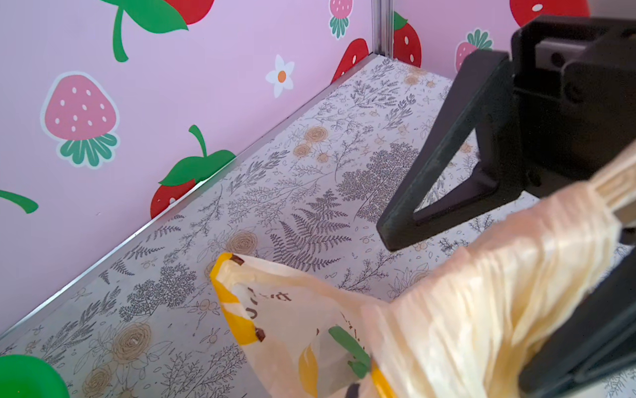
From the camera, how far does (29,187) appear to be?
40.7 cm

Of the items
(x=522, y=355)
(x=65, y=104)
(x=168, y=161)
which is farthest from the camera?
(x=168, y=161)

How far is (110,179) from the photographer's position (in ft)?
1.52

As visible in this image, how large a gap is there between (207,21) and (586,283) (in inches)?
19.86

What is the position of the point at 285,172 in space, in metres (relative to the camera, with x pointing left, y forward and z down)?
(0.045, 0.518, -0.036)

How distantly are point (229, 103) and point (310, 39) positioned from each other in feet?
0.61

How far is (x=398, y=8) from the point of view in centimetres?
67.7

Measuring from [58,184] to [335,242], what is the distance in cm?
31.8

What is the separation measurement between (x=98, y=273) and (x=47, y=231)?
0.224ft

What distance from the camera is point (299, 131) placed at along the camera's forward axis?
1.886 ft

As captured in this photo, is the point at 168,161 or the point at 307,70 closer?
the point at 168,161

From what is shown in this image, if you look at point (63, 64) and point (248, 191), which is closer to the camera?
point (63, 64)

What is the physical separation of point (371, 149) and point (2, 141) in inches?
16.39

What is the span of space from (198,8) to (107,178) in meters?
0.23

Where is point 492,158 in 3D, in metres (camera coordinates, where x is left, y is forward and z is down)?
(-0.077, 0.137, -0.016)

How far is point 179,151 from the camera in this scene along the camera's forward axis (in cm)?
51.2

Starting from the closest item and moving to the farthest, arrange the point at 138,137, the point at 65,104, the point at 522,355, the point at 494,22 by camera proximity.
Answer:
1. the point at 522,355
2. the point at 65,104
3. the point at 138,137
4. the point at 494,22

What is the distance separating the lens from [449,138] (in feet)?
0.39

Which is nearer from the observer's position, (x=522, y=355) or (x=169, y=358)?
(x=522, y=355)

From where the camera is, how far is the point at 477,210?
144 mm

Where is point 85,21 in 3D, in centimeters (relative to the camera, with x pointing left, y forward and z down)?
(23.1, 38.6, -16.9)

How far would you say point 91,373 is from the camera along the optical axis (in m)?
0.38

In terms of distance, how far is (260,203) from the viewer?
1.592 ft
